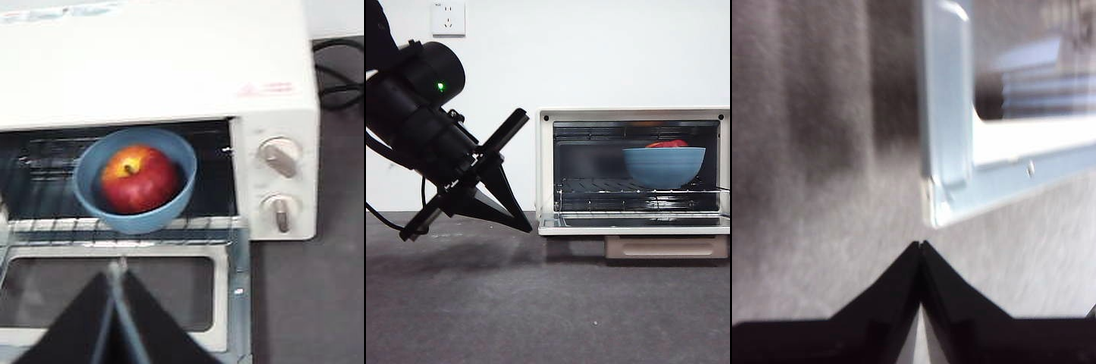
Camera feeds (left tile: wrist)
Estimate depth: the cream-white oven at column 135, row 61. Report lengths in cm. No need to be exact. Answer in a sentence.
The depth of the cream-white oven at column 135, row 61 is 59 centimeters.
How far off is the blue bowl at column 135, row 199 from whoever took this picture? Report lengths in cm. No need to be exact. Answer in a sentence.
The estimated depth of the blue bowl at column 135, row 199 from the camera is 56 centimeters.
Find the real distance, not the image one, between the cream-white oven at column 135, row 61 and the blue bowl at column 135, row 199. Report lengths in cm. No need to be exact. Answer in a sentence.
The cream-white oven at column 135, row 61 and the blue bowl at column 135, row 199 are 14 centimeters apart.
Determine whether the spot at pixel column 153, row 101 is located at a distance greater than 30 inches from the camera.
Nope
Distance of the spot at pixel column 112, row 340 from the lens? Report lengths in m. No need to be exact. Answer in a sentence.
The camera is separated from the spot at pixel column 112, row 340 by 0.11 meters.
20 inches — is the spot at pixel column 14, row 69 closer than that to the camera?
Nope
